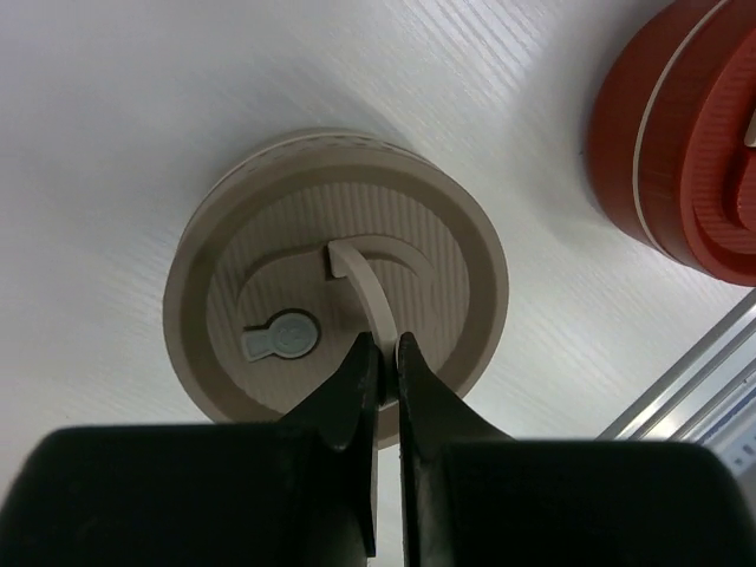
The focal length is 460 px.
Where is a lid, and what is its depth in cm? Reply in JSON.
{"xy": [264, 319], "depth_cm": 14.5}
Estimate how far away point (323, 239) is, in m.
0.141
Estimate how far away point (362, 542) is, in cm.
7.2
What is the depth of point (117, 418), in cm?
21.8
